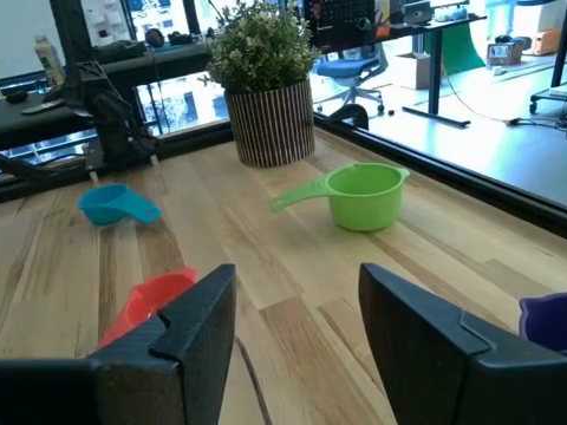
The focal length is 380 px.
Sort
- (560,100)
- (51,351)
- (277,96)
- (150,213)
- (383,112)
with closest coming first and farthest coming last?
(51,351), (150,213), (277,96), (560,100), (383,112)

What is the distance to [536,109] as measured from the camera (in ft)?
10.70

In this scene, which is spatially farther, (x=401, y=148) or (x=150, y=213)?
(x=401, y=148)

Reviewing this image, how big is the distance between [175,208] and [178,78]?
709 mm

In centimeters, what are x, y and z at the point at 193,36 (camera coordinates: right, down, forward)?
(-32.2, -62.8, 133.9)

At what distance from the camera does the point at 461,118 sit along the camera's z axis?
3.38m

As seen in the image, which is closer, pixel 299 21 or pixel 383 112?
pixel 299 21

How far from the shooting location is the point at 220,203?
51.0 cm

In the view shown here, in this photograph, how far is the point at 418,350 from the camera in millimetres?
75

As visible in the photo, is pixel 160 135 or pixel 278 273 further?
pixel 160 135

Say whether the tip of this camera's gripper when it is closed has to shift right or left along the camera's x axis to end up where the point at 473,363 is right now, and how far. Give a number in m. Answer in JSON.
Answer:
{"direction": "right", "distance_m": 0.024}

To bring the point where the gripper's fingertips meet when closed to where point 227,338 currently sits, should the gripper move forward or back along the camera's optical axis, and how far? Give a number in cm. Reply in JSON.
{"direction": "back", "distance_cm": 2.2}

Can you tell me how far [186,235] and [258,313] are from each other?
0.17m

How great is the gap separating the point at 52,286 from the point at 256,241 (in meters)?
0.22

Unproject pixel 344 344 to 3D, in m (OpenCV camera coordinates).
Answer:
(0.044, 0.097, 0.281)

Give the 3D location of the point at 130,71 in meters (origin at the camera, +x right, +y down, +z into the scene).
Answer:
(-0.415, -0.382, 1.012)

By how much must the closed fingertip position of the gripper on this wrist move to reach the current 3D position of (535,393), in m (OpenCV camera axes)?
(0.026, 0.003, -0.061)

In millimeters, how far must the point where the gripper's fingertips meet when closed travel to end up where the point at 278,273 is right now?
257

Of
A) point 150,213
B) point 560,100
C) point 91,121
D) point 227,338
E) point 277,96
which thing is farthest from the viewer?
point 560,100

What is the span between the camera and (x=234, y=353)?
28.5 cm

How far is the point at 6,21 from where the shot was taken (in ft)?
7.79

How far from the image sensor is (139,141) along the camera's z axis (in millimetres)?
690

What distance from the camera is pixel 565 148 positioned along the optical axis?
2.62 meters

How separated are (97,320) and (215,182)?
288mm

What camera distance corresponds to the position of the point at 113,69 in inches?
38.90

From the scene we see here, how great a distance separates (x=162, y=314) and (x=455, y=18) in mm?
3151

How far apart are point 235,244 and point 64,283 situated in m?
0.19
